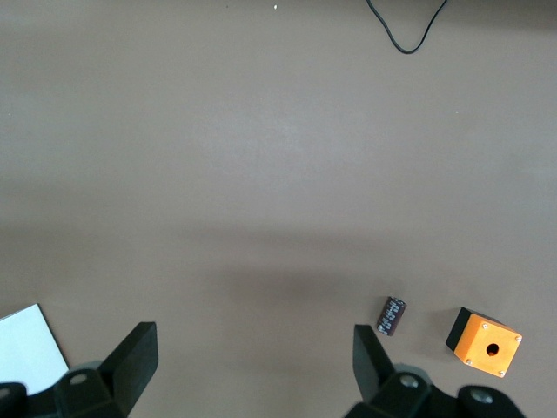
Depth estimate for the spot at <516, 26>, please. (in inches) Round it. 22 in
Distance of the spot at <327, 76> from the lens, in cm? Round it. 56 cm
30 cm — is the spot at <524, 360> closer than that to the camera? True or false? false
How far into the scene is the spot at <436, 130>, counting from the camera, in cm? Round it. 57 cm
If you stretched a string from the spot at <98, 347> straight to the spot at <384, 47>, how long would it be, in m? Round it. 0.73 m
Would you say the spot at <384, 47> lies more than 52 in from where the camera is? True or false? false
